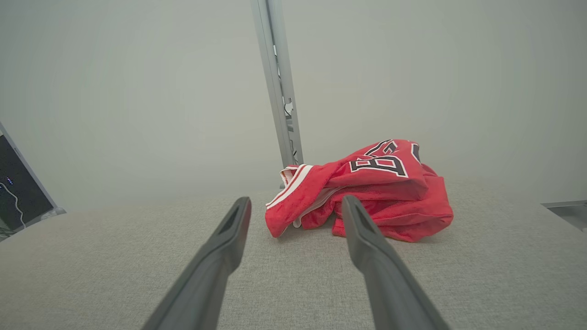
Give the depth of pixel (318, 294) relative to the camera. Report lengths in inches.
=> 8.7 inches
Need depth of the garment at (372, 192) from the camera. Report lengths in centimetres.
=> 26.9 centimetres
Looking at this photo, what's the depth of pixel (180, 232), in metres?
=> 0.357 metres
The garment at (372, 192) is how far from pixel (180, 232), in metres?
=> 0.295 metres
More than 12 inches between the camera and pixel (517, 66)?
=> yep
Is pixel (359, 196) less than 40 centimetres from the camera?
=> yep
